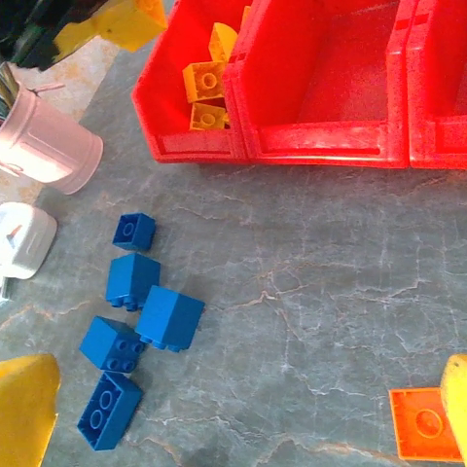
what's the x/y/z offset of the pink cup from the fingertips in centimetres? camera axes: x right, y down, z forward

(-24.5, -13.6, 34.5)

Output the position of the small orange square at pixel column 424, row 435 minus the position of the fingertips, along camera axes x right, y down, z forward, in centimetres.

(8.5, 6.5, 9.1)

